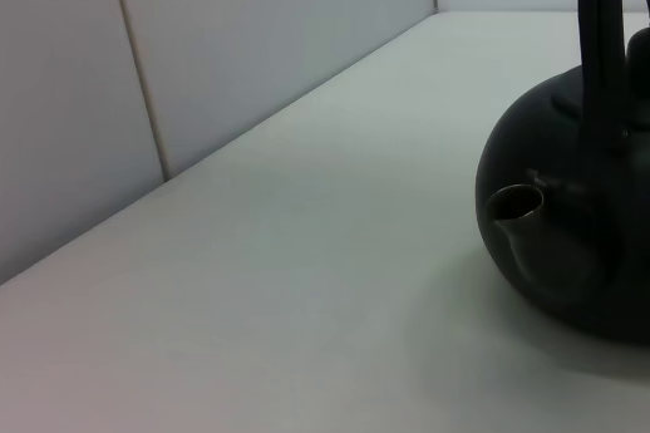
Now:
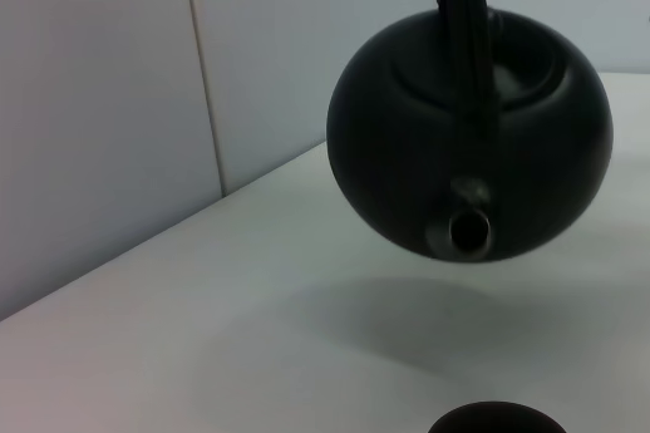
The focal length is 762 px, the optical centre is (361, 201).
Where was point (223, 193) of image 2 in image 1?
[166, 177]
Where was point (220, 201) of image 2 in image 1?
[162, 187]
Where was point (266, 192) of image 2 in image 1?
[217, 173]
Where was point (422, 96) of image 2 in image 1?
moved
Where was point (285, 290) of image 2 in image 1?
[240, 308]
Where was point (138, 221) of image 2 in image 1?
[56, 220]
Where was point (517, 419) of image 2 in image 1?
out of view
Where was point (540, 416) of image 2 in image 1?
out of view
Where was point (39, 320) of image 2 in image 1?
out of view
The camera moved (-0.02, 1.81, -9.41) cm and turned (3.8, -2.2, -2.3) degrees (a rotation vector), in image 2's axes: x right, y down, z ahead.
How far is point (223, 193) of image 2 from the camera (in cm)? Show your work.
Same point in image 1: (166, 177)
Lens distortion: small
With the camera's turn undone = (166, 177) rotated by (-3.8, 2.2, 2.3) degrees = (197, 220)
Shift in y = 220 - 193 = 27 px
Pixels from centre = 220 - 201 = 19 px
Depth = (focal length * move down - pixels from centre * move ahead) / shift = (762 * 1.81 - 19 * (-9.41)) / 27 = (1379.22 - (-178.79)) / 27 = 1558.01 / 27 = 57.7 cm
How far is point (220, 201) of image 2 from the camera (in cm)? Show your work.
Same point in image 1: (162, 187)
Lens distortion: small
With the camera's turn undone = (162, 187) rotated by (-3.8, 2.2, 2.3) degrees = (193, 230)
Shift in y = 230 - 201 = 29 px
Pixels from centre = 230 - 201 = 29 px
Depth = (focal length * move down - pixels from centre * move ahead) / shift = (762 * 1.81 - 29 * (-9.41)) / 29 = (1379.22 - (-272.89)) / 29 = 1652.11 / 29 = 57.0 cm
